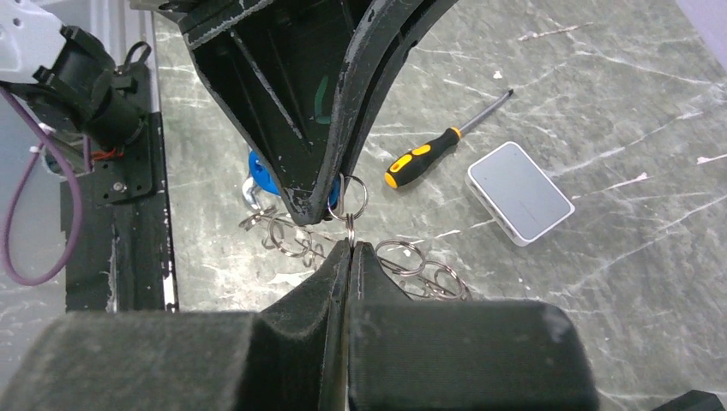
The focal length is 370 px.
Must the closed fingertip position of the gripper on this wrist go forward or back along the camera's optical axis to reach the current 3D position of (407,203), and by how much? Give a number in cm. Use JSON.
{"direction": "forward", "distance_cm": 27.7}

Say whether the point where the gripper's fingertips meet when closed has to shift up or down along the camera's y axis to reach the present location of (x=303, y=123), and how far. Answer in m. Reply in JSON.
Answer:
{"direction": "up", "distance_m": 0.048}

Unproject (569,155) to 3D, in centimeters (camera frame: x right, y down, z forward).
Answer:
(23.5, -5.7, 43.5)

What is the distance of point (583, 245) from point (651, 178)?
119 millimetres

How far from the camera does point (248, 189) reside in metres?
0.438

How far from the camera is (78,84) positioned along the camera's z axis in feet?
1.172

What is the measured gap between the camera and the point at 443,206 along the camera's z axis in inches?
16.63

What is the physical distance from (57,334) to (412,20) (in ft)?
0.381

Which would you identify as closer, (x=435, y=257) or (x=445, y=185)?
(x=435, y=257)

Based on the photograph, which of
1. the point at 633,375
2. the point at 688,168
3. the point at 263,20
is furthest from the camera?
the point at 688,168

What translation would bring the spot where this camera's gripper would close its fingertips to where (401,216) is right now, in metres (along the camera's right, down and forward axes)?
(0.041, -0.005, 0.272)

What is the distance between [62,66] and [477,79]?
44.5 centimetres

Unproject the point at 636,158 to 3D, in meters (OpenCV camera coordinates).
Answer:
(0.311, -0.053, 0.429)

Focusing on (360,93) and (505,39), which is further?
(505,39)

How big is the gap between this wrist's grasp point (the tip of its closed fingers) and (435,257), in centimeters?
26.9

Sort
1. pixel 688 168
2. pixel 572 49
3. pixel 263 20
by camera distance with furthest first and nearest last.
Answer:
1. pixel 572 49
2. pixel 688 168
3. pixel 263 20

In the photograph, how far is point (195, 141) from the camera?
0.468 meters

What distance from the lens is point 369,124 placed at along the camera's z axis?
0.144 m

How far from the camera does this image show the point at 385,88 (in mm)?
138

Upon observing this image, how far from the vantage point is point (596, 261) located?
0.394m

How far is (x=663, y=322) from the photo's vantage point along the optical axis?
0.371m

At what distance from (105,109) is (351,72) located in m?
0.420

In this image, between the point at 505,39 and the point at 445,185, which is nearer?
the point at 445,185

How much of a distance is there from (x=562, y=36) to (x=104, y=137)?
589 millimetres

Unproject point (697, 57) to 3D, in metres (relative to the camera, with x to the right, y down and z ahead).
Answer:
(0.417, -0.186, 0.469)

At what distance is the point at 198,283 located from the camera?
0.409 meters

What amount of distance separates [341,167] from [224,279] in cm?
31.7
